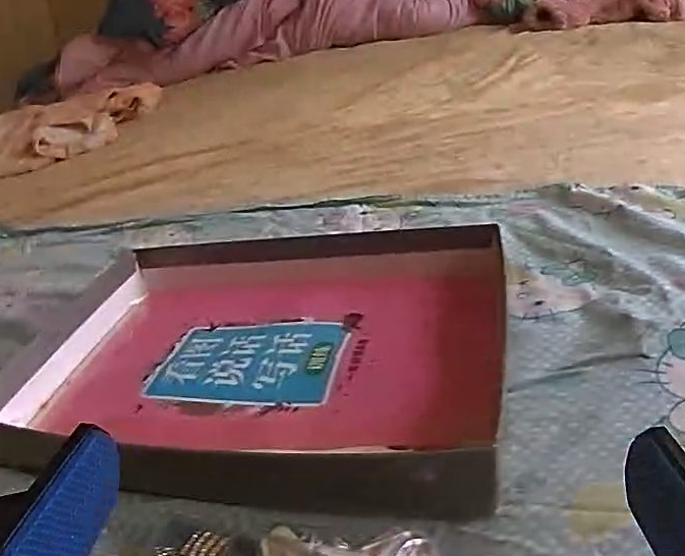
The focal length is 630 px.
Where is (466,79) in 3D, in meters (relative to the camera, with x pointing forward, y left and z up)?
(1.002, -0.207, 0.333)

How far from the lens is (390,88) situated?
1.026 metres

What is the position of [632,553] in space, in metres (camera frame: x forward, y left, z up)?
(0.217, -0.116, -0.113)

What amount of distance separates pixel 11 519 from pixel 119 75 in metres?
1.676

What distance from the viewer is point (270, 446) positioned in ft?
1.052

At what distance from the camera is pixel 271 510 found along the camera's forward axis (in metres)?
0.289

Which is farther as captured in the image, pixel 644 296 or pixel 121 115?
pixel 121 115

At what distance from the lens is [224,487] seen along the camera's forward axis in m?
0.287

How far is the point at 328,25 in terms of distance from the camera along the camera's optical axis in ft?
4.994

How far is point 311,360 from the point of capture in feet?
1.245

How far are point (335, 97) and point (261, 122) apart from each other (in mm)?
149

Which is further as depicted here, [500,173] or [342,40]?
[342,40]

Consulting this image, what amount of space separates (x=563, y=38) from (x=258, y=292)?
1043 mm

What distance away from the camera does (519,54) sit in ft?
3.696

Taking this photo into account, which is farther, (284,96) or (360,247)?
(284,96)

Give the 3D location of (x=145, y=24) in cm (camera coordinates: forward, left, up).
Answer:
(145.1, 51.0, 64.0)

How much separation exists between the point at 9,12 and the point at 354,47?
6.585 ft

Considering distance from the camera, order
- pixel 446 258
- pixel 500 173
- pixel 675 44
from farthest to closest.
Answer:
pixel 675 44 > pixel 500 173 > pixel 446 258

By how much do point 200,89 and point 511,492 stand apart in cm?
134.8

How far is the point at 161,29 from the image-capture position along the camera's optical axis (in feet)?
4.821

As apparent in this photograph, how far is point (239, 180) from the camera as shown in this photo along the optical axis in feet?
2.413

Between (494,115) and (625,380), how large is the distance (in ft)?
1.813

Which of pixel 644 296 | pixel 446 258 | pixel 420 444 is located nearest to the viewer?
pixel 420 444
